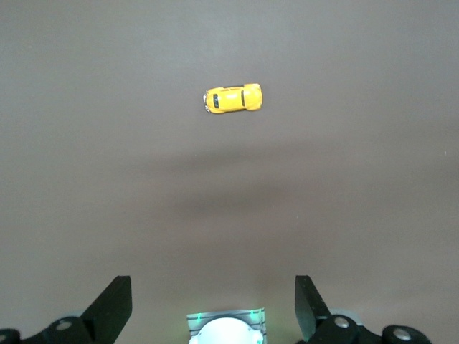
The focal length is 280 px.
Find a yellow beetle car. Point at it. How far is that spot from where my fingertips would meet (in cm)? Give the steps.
Where the fingertips would meet: pixel (214, 280), depth ~ 16.4 cm
Yellow beetle car: pixel (246, 97), depth ~ 51.1 cm
Forward = object depth - fingertip depth = 51.1 - 16.4 = 34.7 cm
Right of the fingertips ~ 3.7 cm
Down from the fingertips ~ -20.6 cm
Distance = sqrt(forward**2 + right**2 + down**2) = sqrt(34.7**2 + 3.7**2 + (-20.6)**2) = 40.5 cm
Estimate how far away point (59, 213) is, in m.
0.600
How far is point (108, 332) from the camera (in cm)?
12.4
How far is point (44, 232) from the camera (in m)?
0.612
